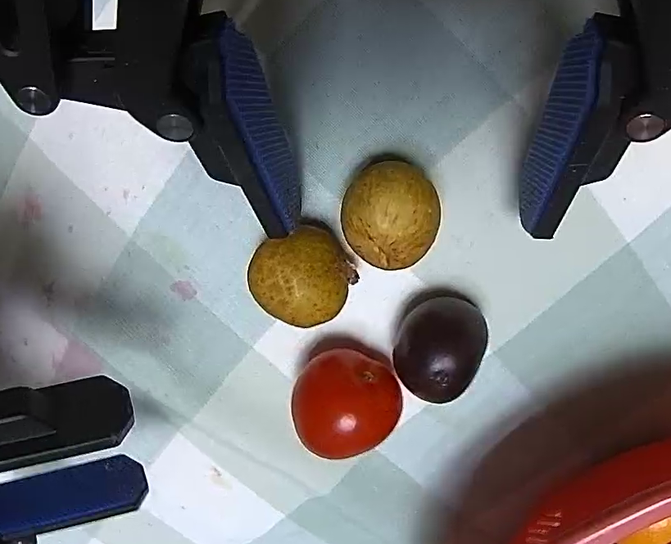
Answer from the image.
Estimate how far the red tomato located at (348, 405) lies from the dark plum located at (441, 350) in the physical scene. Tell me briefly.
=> Somewhere around 3.0 cm.
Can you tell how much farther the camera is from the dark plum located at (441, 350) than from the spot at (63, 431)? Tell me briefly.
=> Something like 2.2 cm.
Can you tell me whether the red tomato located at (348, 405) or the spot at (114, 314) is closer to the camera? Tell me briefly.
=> The red tomato located at (348, 405), it seems.
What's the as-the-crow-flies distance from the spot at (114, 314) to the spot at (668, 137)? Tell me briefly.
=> About 18.2 cm, straight-line.
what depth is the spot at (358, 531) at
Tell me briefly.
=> Roughly 18.3 cm from the viewpoint.
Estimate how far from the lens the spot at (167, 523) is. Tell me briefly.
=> Its depth is about 20.0 cm.
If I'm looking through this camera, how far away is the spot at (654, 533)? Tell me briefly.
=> Roughly 12.5 cm from the viewpoint.
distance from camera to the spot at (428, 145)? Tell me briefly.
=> The depth is 13.0 cm.
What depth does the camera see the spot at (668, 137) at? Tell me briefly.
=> About 11.6 cm from the camera.
